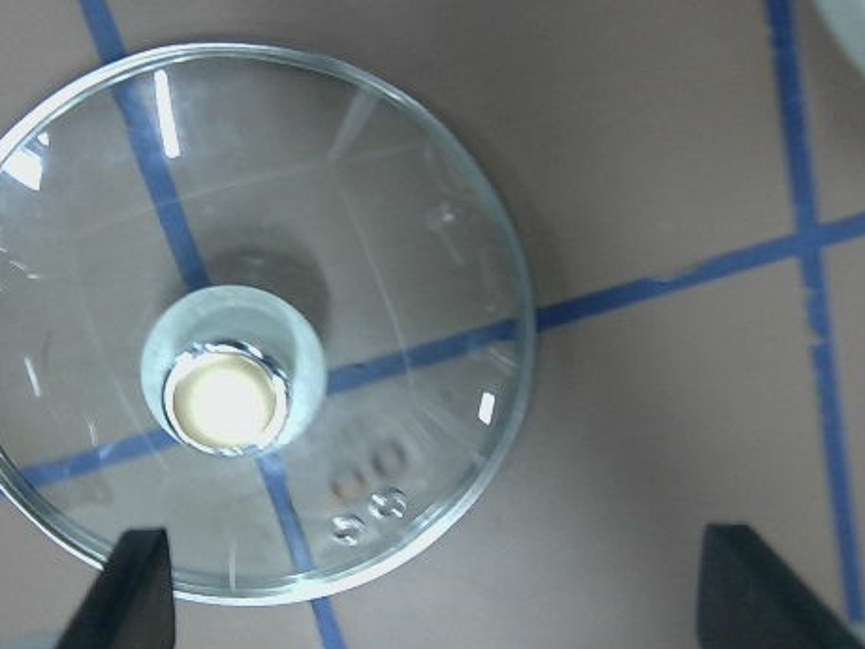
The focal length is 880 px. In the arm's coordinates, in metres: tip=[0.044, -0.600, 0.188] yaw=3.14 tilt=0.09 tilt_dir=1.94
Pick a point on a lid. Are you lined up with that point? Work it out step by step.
Lid: at (234, 318)
Spot straight below the gripper: (394, 290)
Gap right in the image ≈ -0.058 m
Gap up in the image ≈ 0.002 m
Image right, in the arm's axes = (cos(yaw), sin(yaw)) = (cos(3.14), sin(3.14)) = (-1.000, 0.002)
Image up, in the arm's axes = (-sin(yaw), cos(yaw)) = (-0.002, -1.000)
Move = gap right × image right + gap up × image up = -0.058 × (-1.000, 0.002) + 0.002 × (-0.002, -1.000) = (0.058, -0.002) m
New position = tip + move = (0.044, -0.600) + (0.058, -0.002) = (0.102, -0.602) m
Distance to move = √(0.058² + (-0.002)²) = 0.058 m
Lined up (within 0.02 m)? 0.058 ≥ 0.02, so no
